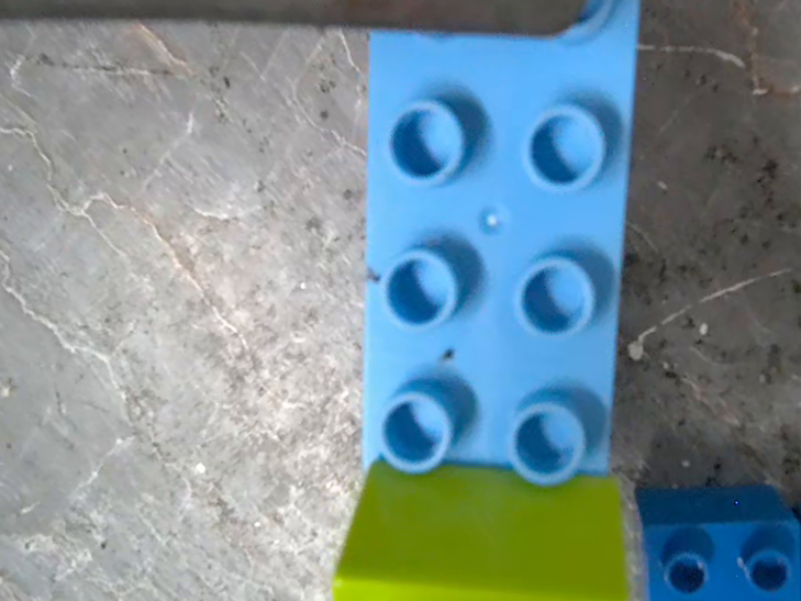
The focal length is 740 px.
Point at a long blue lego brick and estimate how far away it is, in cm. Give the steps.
Position in the image: (497, 118)
Endpoints: (368, 191), (625, 208)
Apparent size = sqrt((625 - 368)^2 + (208 - 191)^2) = 258 px
True size ≈ 3.0 cm
Depth = focal length * true size / apparent size = 740 * 3.0 / 258 = 8.6 cm
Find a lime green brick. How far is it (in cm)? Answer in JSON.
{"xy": [481, 561], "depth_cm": 8.3}
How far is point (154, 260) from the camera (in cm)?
17.5
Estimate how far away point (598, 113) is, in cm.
8.5
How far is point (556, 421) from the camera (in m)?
0.09
